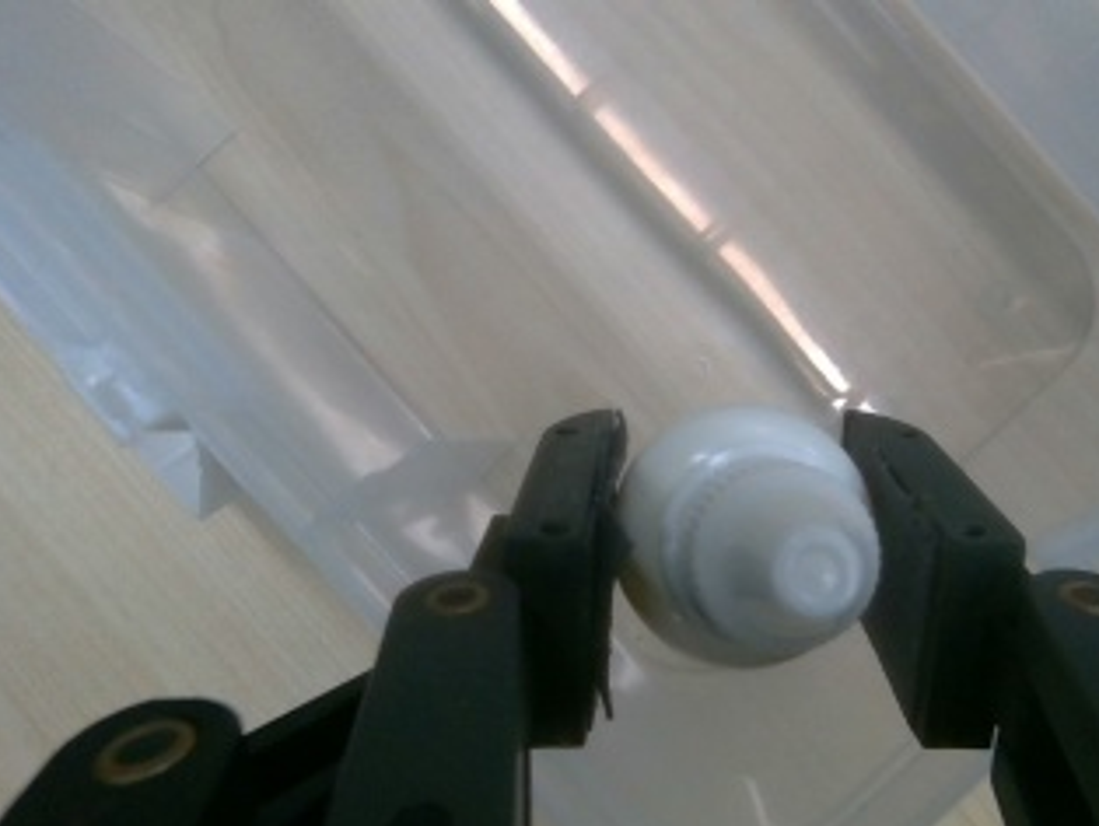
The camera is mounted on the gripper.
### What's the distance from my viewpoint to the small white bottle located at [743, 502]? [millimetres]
Around 77 mm

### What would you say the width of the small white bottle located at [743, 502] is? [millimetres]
Around 27 mm

